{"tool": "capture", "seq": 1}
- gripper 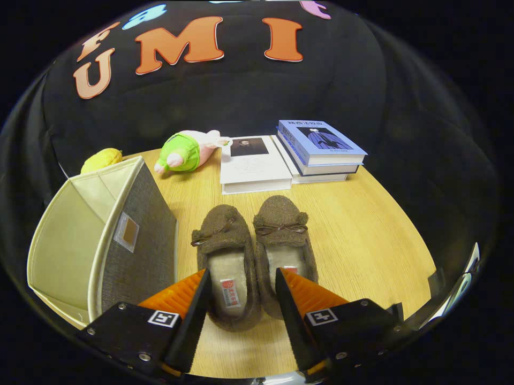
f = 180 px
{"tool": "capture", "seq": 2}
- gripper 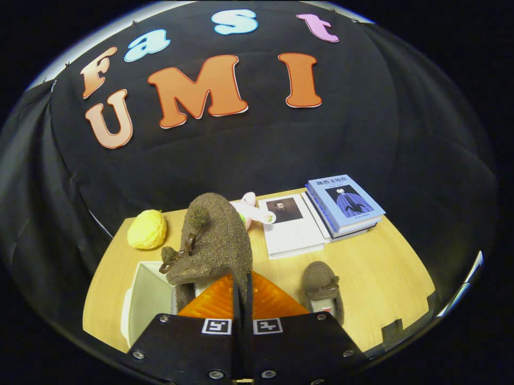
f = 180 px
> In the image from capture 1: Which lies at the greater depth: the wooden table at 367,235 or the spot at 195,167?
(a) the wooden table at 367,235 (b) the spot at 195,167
(b) the spot at 195,167
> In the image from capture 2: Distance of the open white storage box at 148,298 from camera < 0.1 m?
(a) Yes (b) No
(b) No
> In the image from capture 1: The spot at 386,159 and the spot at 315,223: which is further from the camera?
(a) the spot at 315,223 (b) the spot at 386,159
(b) the spot at 386,159
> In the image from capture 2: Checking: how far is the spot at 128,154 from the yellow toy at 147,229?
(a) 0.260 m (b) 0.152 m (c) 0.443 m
(c) 0.443 m
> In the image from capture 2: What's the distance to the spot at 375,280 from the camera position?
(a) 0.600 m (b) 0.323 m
(b) 0.323 m
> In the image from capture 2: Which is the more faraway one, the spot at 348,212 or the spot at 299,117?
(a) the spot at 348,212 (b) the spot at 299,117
(b) the spot at 299,117
